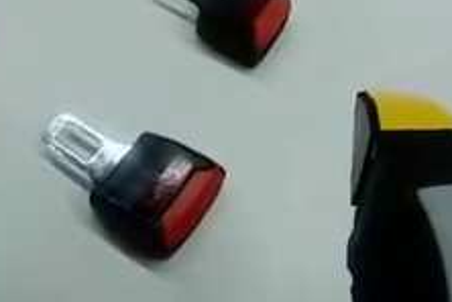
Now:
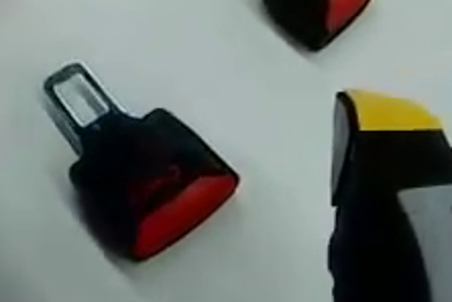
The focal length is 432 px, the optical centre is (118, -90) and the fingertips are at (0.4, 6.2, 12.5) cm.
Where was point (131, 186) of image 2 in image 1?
[142, 196]
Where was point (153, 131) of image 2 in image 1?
[146, 150]
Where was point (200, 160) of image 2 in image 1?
[191, 162]
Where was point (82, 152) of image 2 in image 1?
[92, 182]
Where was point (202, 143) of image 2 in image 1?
[188, 149]
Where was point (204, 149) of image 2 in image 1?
[192, 153]
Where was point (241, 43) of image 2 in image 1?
[190, 73]
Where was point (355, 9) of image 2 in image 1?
[276, 28]
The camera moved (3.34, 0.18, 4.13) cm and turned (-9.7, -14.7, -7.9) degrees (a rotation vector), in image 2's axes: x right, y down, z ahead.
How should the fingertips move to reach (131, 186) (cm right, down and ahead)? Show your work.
Match in image 1: (142, 196)
Lens distortion: significant, but it mostly cancels in the depth
Without the rotation = (142, 196) rotated by (9.7, 14.7, 7.9) degrees = (216, 116)
Shift in x = 216 - 131 = 85 px
Pixels from centre = 216 - 118 = 98 px
Depth = (focal length × move right - pixels from centre × move ahead) / shift = (432 × 3.34 - 98 × 4.13) / 85 = (1442.88 - 404.74) / 85 = 1038.14 / 85 = 12.2 cm
Right of the camera ≈ 0.4 cm
Down from the camera ≈ 9.1 cm
From the fingertips = (right, down, depth) - fingertips = (0.4, 9.1, 12.2) - (0.4, 6.2, 12.5) = (0.0, 2.9, -0.3) cm
If I closed now, would that point be between the fingertips? no
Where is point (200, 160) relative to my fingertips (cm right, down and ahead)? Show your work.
Match in image 1: (191, 162)
Lens distortion: too large to triangulate
Depth ≈ 13.2 cm
Right of the camera ≈ 2.9 cm
Down from the camera ≈ 8.8 cm
From the fingertips = (right, down, depth) - fingertips = (2.9, 8.8, 13.2) - (0.4, 6.2, 12.5) = (2.5, 2.6, 0.7) cm
If I closed now, would that point be between the fingertips? no
